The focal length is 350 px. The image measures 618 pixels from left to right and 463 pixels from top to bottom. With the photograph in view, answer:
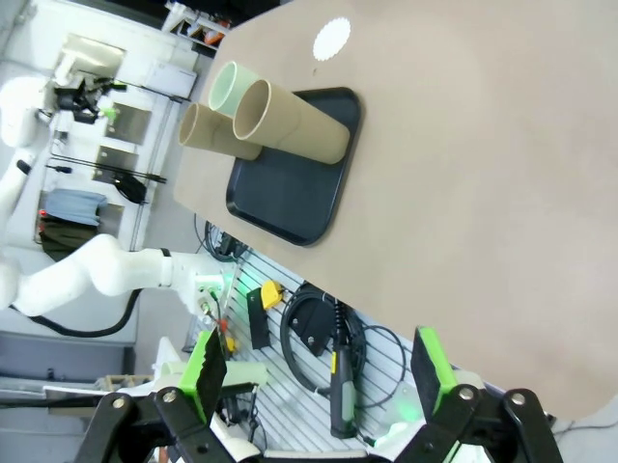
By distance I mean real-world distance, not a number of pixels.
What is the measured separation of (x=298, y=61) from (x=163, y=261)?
2.056 ft

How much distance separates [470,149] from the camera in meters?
0.364

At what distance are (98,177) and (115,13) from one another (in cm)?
202.0

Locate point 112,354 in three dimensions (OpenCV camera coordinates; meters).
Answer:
(-3.018, 1.739, 4.494)

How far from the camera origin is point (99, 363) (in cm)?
438.0

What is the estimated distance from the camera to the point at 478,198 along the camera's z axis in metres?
0.352

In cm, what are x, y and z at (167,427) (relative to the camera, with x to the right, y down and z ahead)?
(-4.3, 5.7, 8.8)

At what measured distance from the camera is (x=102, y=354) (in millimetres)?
4391

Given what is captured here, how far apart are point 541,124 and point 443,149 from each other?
125mm

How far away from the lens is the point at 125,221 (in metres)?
3.918

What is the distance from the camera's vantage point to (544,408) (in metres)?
0.259

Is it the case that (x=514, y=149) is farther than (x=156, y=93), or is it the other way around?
(x=156, y=93)

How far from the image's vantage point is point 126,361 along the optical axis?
466.9cm

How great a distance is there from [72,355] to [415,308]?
212.91 inches

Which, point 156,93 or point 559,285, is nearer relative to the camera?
point 559,285

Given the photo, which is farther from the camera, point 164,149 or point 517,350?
point 164,149

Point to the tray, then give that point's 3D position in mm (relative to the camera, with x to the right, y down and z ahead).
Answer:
(300, 198), at (-17, -70, 573)

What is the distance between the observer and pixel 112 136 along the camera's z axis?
11.465 feet
